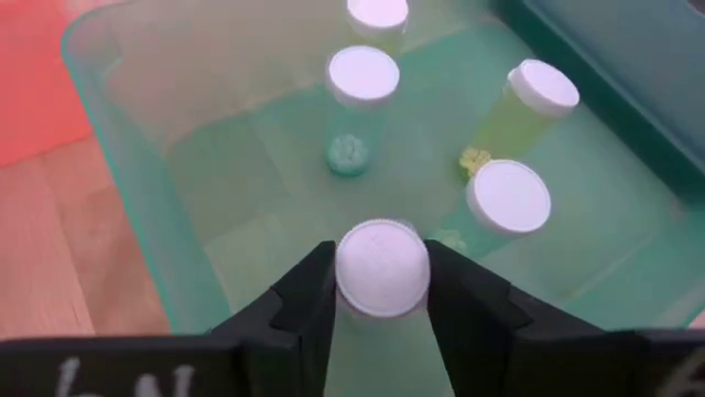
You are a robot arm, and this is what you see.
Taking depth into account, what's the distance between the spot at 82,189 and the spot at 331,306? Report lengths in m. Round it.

0.15

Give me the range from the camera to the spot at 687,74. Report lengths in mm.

178

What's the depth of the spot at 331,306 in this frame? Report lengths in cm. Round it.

9

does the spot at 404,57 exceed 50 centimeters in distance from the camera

no

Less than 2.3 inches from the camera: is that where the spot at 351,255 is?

no

